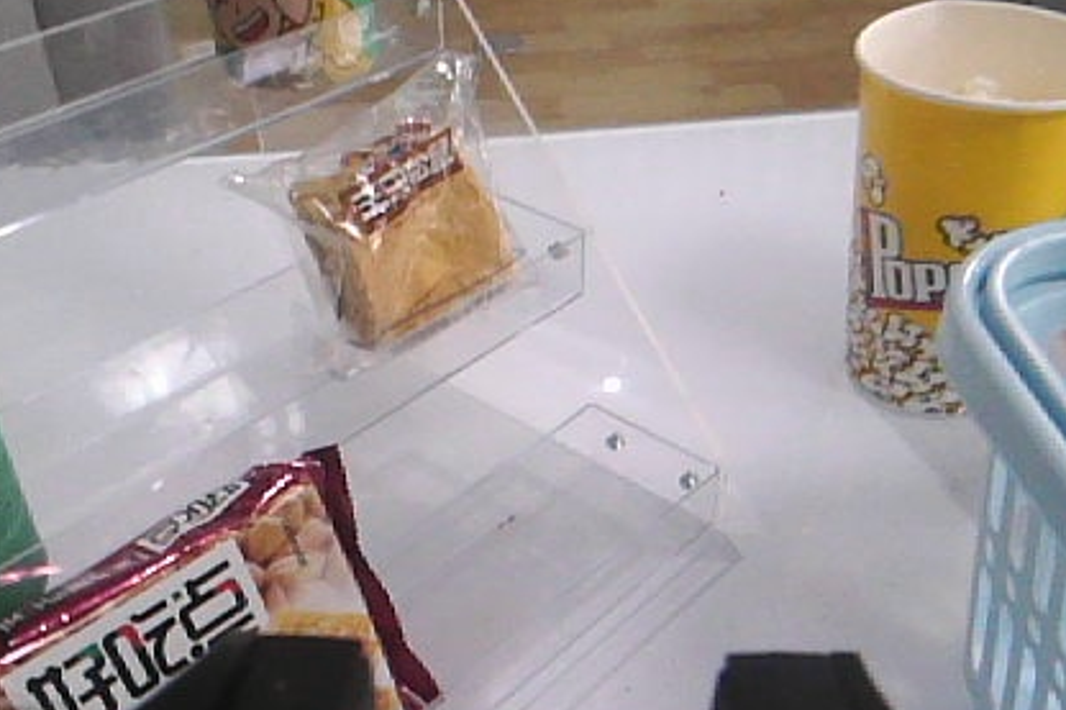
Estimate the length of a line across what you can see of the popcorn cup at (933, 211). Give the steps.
True size ≈ 19.6 cm
Opposite edges: (861, 388), (1017, 6)
Size in the image = √((1017 - 861)² + (388 - 6)²) = 413 px
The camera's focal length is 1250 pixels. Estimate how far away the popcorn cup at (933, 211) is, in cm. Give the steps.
Distance = focal length · true size / size in the image = 1250 · 19.6 / 413 = 59.3 cm
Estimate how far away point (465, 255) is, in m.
0.518
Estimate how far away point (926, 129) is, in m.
0.543
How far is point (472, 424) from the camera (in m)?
0.648
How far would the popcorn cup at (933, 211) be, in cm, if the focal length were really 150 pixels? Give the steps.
Distance = focal length · true size / size in the image = 150 · 19.6 / 413 = 7.1 cm
